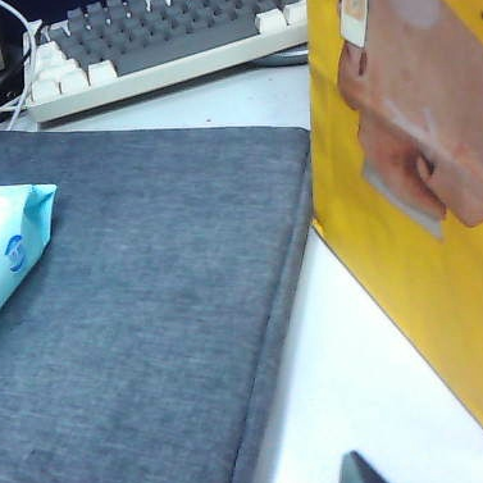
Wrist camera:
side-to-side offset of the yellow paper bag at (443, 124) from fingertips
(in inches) right by 4 in
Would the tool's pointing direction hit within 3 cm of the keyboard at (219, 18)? no
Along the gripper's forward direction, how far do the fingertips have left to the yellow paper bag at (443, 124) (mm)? about 109 mm
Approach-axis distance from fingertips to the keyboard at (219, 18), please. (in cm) about 44 cm
